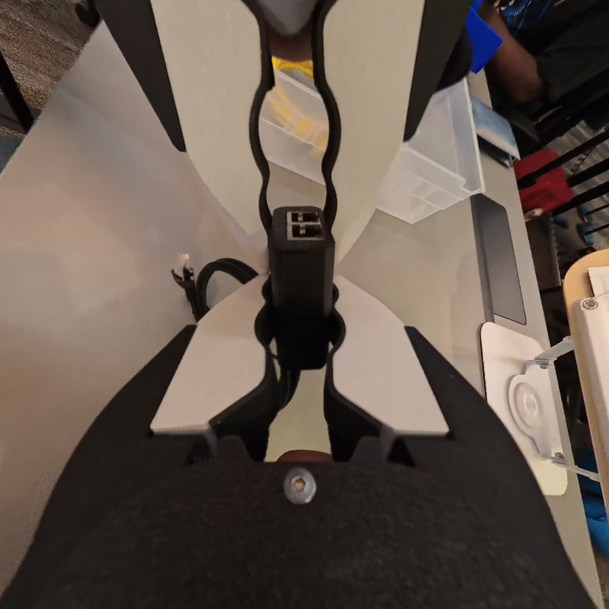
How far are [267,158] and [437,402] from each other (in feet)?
1.071

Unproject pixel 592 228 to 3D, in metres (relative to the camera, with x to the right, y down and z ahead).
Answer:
(2.933, -0.773, 2.753)

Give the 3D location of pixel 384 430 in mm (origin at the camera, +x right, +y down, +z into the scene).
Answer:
(19, 29, 63)

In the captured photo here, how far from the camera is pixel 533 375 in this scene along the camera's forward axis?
433 millimetres

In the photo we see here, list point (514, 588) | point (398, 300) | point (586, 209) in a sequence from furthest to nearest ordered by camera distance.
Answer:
point (586, 209) > point (398, 300) > point (514, 588)

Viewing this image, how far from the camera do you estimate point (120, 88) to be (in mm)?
261

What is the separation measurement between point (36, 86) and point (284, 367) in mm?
1358

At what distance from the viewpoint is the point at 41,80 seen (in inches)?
34.09

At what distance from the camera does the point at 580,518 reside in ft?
1.308

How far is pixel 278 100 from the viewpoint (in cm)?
24.3

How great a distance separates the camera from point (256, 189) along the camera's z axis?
0.302 feet

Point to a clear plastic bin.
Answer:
[433,172]

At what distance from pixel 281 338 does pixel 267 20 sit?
112 mm

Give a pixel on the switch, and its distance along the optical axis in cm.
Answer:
(299, 273), 8.5 cm

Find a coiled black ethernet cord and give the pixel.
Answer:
[207,280]

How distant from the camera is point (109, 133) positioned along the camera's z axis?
9.66 inches

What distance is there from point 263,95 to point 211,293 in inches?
7.55

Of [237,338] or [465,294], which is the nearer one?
[237,338]

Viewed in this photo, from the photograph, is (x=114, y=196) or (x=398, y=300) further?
(x=398, y=300)

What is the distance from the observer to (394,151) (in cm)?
8.8
